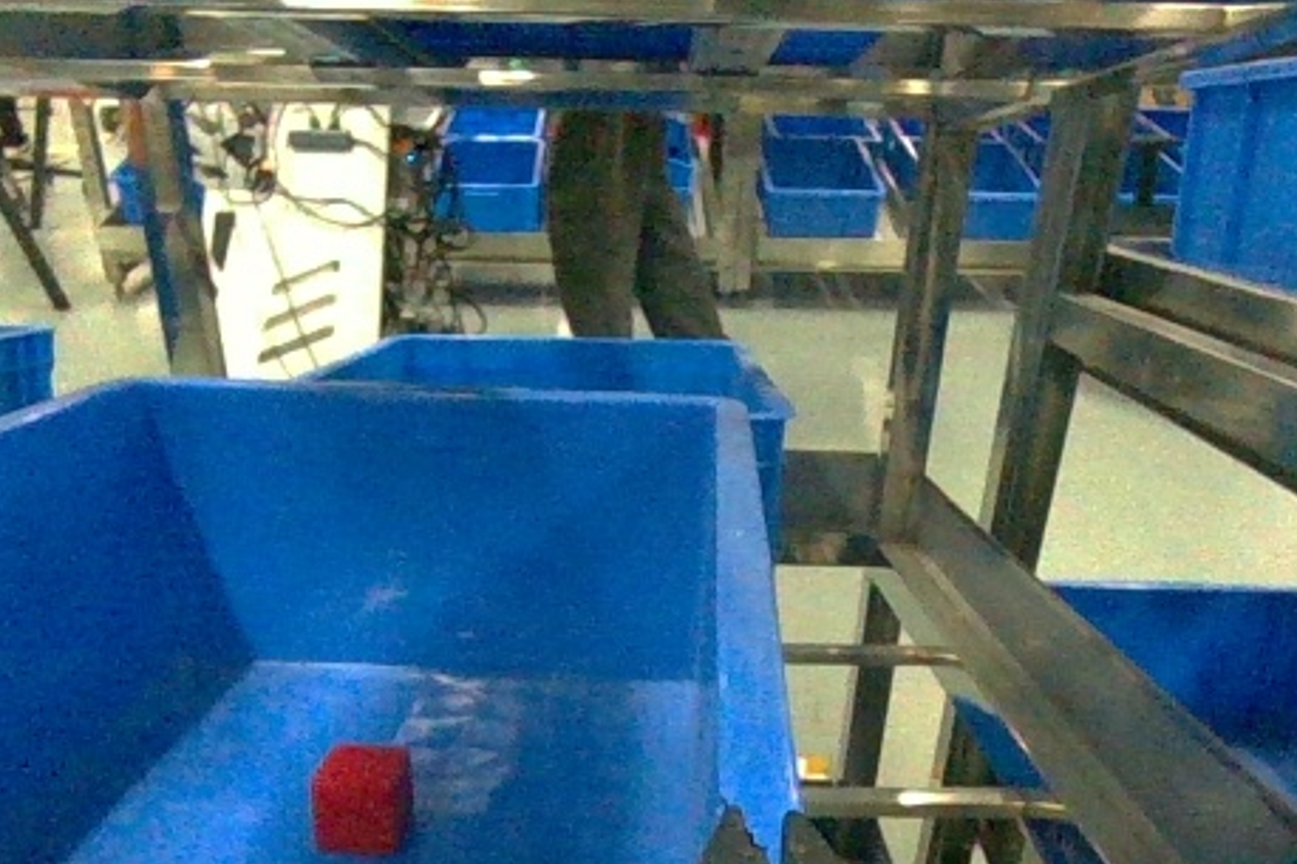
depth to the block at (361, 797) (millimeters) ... 489
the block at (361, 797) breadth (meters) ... 0.042
